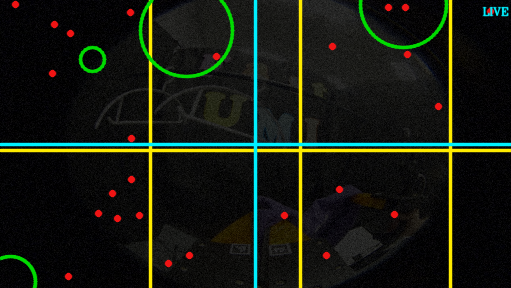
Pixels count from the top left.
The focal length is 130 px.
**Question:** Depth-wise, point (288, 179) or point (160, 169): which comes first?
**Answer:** Point (160, 169), I think.

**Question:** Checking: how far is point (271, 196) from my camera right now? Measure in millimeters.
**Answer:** Point (271, 196) sits about 1038 millimeters away.

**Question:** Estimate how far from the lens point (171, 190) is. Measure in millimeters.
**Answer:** About 867 millimeters from the camera.

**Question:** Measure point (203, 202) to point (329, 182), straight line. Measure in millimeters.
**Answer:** Best guess: 1156 millimeters.

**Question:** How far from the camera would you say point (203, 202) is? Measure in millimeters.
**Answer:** Approximately 917 millimeters.

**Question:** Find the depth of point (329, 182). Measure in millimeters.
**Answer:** 1023 millimeters.

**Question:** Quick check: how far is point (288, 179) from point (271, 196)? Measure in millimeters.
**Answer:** The distance is about 233 millimeters.

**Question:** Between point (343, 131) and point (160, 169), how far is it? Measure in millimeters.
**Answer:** roughly 1705 millimeters

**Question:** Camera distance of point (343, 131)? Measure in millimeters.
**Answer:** Its depth is about 1062 millimeters.

